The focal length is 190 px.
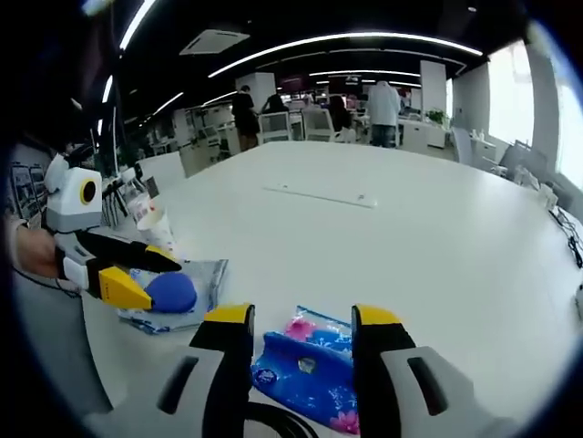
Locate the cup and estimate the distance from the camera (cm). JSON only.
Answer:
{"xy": [155, 228], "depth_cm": 25.2}

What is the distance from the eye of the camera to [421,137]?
2188mm

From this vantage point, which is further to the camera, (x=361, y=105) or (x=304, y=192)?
(x=361, y=105)

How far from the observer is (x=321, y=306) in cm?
21.1

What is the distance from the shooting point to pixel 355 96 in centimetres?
261.1

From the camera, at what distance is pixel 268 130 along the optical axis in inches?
105.43

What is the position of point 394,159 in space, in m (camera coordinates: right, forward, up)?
(0.371, 0.664, 0.246)

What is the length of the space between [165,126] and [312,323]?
5841 mm

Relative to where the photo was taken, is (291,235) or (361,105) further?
(361,105)

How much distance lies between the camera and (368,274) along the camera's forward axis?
24.1 centimetres

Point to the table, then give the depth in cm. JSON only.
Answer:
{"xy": [392, 237], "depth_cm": 29.7}

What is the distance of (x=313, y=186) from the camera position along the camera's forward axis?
486 mm

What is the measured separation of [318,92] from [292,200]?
3274mm

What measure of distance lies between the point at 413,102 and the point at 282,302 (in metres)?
5.596

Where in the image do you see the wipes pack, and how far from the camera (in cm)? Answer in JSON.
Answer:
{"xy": [310, 365], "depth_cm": 14.1}

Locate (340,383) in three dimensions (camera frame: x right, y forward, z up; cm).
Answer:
(3.5, 12.2, -14.1)

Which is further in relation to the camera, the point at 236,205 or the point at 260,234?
the point at 236,205

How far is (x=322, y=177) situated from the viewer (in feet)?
1.752

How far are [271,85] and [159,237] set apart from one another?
5560mm

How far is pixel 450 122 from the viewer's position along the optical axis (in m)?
2.088
